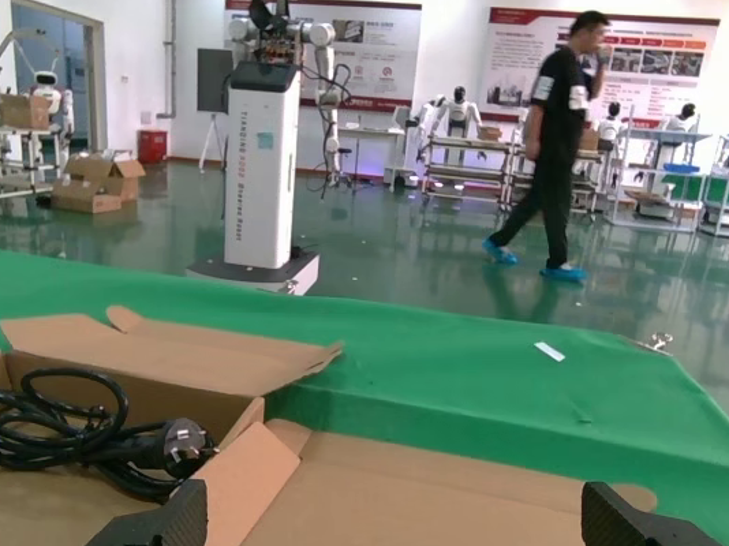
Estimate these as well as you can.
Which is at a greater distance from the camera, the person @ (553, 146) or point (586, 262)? I'd go with point (586, 262).
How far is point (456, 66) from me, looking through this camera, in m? It's 6.16 metres away.
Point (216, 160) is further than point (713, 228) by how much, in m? Approximately 1.39 metres.
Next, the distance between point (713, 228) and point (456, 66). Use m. I'd say 3.22 metres.
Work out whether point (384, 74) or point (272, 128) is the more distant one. Point (384, 74) lies farther out.
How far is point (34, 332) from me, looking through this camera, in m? Its depth is about 0.53 metres.
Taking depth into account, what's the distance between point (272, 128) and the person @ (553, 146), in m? Close to 1.77 metres.
